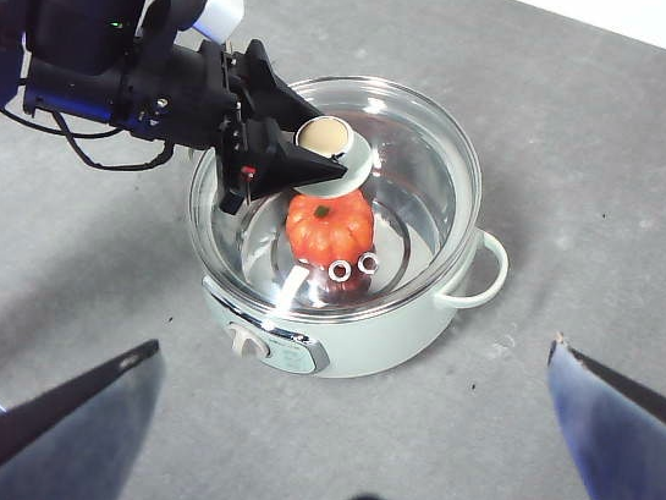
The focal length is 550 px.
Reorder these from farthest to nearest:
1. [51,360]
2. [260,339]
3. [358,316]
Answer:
1. [51,360]
2. [260,339]
3. [358,316]

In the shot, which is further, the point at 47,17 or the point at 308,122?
the point at 308,122

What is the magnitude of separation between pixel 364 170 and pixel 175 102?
0.146m

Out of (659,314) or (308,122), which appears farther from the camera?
(659,314)

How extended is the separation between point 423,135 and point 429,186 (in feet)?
0.159

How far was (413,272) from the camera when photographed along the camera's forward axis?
0.533 m

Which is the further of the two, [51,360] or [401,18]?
[401,18]

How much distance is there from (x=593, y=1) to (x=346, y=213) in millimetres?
505

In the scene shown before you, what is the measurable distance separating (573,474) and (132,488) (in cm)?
36.9

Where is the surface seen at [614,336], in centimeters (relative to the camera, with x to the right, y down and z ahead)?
(26.2, 8.1, 50.5)

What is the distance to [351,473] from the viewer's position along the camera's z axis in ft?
1.527

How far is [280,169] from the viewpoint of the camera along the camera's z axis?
37.9cm

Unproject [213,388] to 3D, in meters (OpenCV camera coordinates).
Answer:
(-0.111, 0.128, 0.517)

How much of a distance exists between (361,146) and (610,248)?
0.305 meters

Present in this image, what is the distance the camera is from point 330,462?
18.59 inches

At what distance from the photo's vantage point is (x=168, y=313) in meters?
0.562

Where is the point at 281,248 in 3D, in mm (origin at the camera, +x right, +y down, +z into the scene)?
(-51, -1, 550)

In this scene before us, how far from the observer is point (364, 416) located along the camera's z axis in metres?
0.489

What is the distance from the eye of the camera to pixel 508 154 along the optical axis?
0.630 metres

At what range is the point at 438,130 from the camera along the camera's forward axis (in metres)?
0.481

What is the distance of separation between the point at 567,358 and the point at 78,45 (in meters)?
0.295

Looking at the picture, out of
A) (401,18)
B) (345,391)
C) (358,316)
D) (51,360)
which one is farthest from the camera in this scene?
(401,18)

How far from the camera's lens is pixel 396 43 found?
745 millimetres
